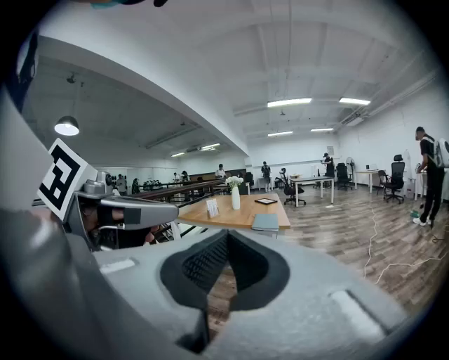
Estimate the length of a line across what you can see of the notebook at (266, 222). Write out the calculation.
Actual span ≈ 15.4 cm
Opposite edges: (252, 222), (278, 222)
Apparent span = 278 - 252 = 26 px
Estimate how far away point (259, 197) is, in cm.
137.1
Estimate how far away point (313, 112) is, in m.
3.539
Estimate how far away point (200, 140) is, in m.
5.880
